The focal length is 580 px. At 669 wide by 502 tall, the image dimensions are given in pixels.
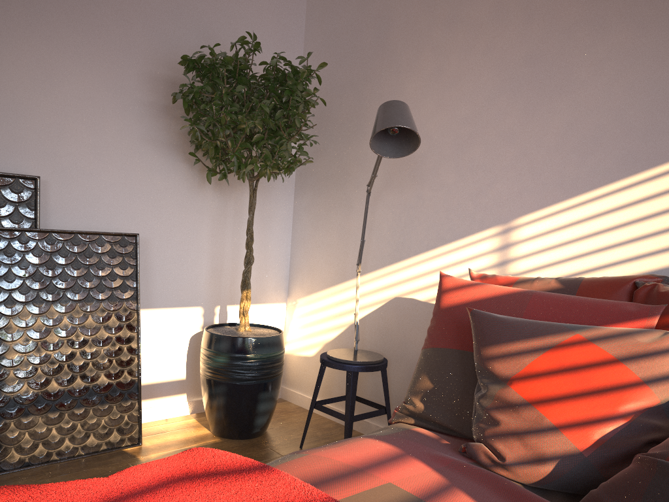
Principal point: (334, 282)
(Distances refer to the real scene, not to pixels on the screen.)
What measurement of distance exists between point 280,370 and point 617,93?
196cm

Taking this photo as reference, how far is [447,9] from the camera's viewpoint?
9.02ft

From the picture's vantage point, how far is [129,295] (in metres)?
2.77

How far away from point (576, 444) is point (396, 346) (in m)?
1.62

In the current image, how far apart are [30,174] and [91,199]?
28cm

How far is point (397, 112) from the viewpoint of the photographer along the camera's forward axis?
2.16 metres

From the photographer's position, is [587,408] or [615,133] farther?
[615,133]

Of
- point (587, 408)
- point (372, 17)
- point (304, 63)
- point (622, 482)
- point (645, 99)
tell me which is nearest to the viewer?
point (622, 482)

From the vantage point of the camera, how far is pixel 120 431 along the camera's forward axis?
108 inches

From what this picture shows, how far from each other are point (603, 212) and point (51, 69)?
2.44 m

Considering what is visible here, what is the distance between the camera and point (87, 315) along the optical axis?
264 centimetres

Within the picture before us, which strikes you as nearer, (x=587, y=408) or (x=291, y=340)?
(x=587, y=408)

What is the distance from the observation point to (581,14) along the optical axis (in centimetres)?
228

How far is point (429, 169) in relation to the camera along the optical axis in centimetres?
283

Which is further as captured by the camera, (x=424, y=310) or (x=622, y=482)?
(x=424, y=310)

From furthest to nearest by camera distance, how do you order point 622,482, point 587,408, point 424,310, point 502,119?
point 424,310 > point 502,119 > point 587,408 > point 622,482

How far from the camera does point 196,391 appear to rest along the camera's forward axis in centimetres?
331

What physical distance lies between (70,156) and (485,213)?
1936mm

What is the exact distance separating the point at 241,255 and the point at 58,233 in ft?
3.56

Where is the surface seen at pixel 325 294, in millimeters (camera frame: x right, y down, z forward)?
(-56, 68, 3411)

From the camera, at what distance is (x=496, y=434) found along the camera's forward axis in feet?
4.96

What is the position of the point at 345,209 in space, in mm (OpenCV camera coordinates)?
(65, -415, 3274)

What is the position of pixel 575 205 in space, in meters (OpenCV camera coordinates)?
(0.96, -0.31, 2.30)
